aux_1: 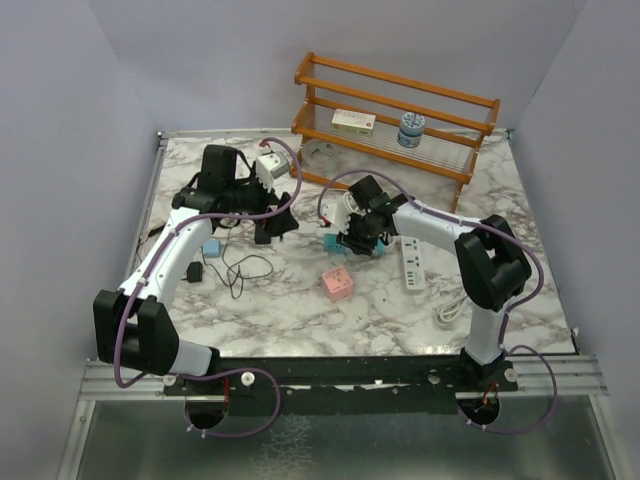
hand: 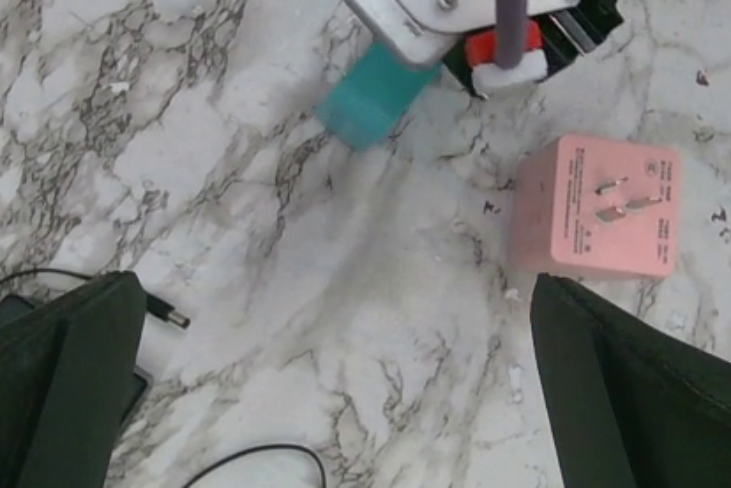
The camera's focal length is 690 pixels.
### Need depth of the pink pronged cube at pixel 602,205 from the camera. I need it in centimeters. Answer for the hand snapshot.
31.1

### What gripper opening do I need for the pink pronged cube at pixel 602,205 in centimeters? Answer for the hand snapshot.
7.9

